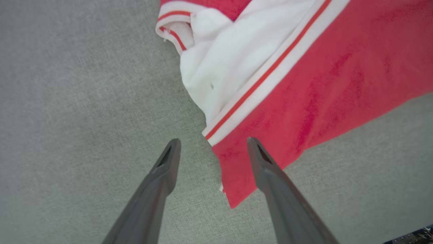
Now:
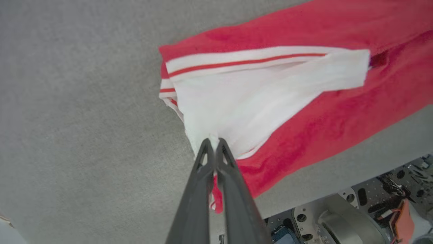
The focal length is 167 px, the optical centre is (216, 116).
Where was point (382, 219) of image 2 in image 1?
out of view
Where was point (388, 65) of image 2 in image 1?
out of view
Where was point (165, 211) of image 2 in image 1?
out of view
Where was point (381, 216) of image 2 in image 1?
out of view
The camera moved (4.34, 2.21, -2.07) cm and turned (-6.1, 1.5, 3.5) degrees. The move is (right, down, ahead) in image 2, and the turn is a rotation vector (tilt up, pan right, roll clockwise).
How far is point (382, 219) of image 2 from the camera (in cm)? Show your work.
Same point in image 1: out of view, so can't triangulate
Estimated depth ≈ 47.5 cm
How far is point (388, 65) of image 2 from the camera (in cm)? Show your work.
Same point in image 1: out of view, so can't triangulate
Estimated depth ≈ 15.8 cm
